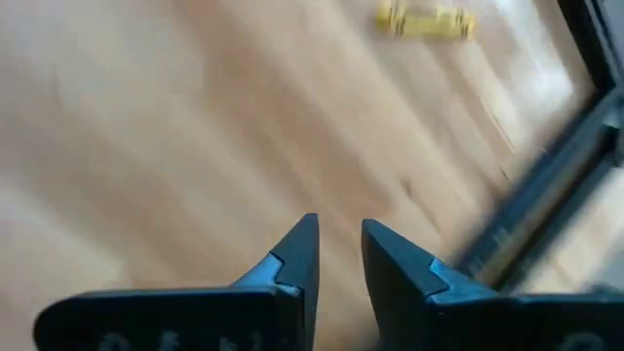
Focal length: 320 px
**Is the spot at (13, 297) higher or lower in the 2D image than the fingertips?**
In the 2D image, the spot at (13, 297) appears lower than the fingertips.

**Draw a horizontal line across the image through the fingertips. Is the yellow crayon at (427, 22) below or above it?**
The yellow crayon at (427, 22) appears above the fingertips in the image.

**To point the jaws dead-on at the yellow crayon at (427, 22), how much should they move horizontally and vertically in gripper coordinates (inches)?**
The gripper should go 3.0 in to the right and 3.2 in up.

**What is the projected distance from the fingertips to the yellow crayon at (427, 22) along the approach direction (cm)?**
Looks like 18.1 cm.

